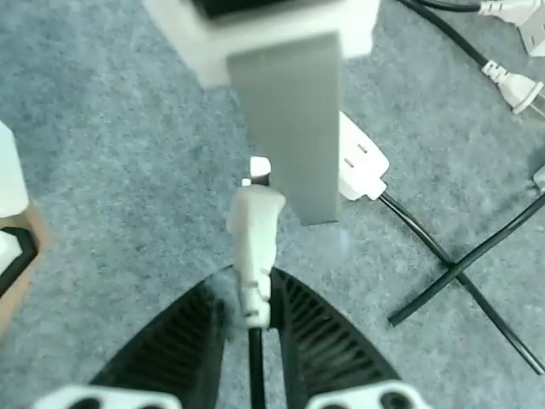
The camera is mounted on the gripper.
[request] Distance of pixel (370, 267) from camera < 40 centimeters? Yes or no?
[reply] yes
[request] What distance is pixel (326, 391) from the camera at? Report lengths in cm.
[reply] About 7.9 centimeters from the camera.
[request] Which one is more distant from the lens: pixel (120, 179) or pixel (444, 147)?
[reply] I'd go with pixel (444, 147).
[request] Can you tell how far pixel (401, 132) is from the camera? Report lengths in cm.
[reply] Approximately 23.7 centimeters.
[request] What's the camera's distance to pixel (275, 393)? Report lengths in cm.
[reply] Roughly 18.6 centimeters.
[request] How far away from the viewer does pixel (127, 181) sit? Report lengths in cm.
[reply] Maybe 19.8 centimeters.
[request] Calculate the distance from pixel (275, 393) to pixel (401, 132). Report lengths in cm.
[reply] Roughly 16.4 centimeters in a straight line.
